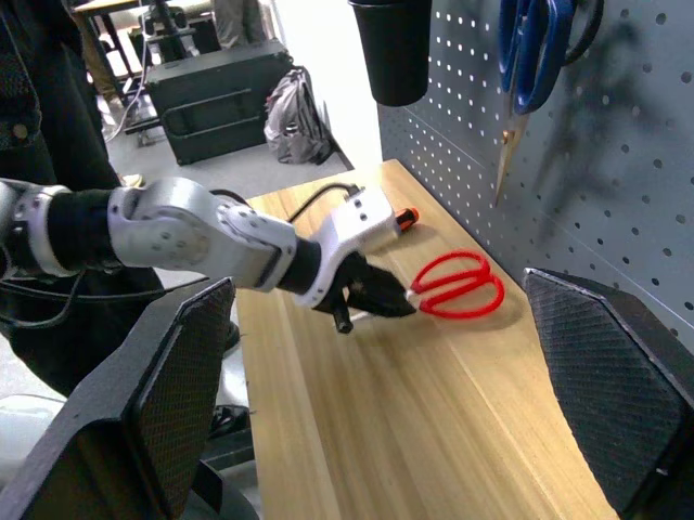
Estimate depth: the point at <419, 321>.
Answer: Depth: 0.425m.
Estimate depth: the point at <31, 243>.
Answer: Depth: 0.295m.
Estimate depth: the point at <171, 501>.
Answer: Depth: 0.068m.
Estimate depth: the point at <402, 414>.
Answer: Depth: 0.352m.
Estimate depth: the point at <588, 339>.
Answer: Depth: 0.078m.
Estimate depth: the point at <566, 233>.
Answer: Depth: 0.362m.
